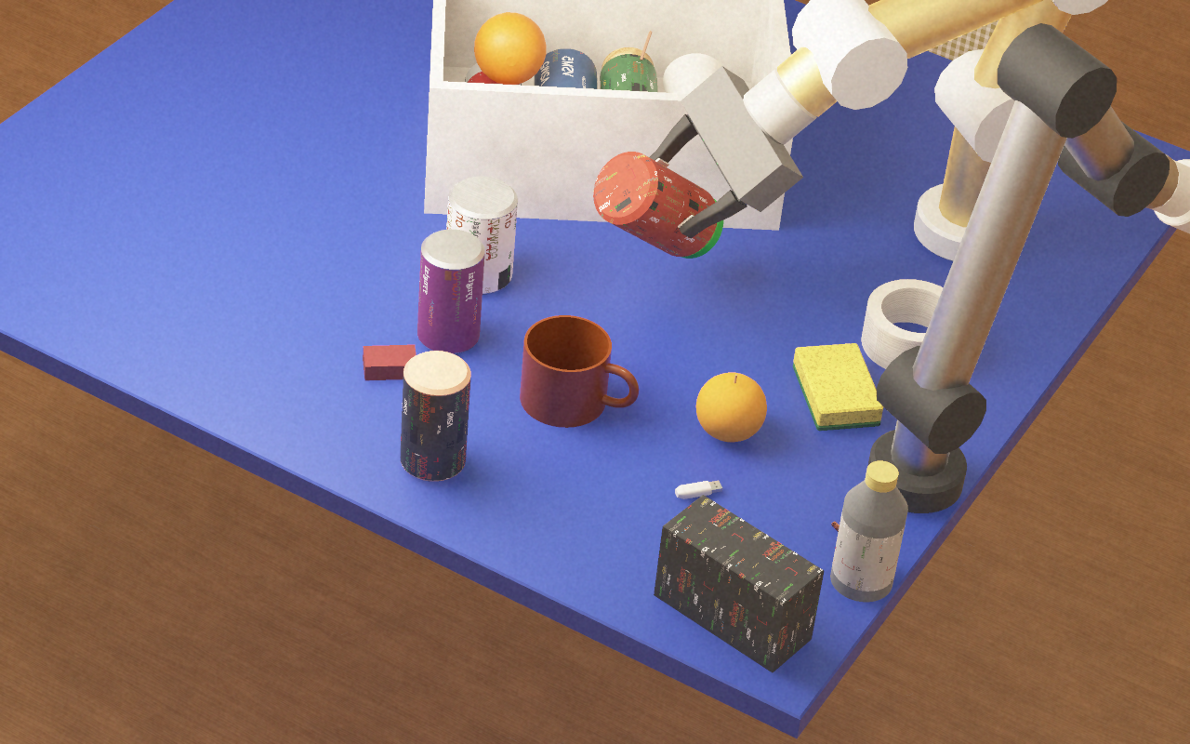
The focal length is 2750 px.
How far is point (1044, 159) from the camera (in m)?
2.55
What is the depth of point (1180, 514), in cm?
392.0
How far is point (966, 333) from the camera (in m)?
2.65
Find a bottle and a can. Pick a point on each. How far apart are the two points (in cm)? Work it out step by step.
Bottle: at (869, 536), depth ≈ 260.9 cm
Can: at (487, 222), depth ≈ 290.9 cm
Offset across the image ≈ 48.8 cm
Depth offset = 290.9 - 260.9 = 30.0 cm
Straight-line distance = √(offset across the image² + depth offset²) = √(48.8² + 30.0²) = 57.3 cm
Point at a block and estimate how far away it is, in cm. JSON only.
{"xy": [386, 361], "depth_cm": 285.3}
